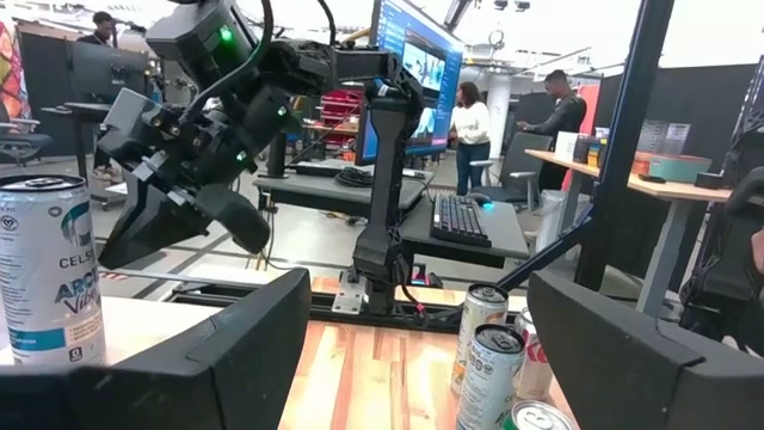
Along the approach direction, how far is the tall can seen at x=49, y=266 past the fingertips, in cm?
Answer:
About 14.8 centimeters
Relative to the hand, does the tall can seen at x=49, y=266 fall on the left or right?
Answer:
Left
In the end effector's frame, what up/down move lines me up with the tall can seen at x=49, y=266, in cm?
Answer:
Down: 7.1 centimeters
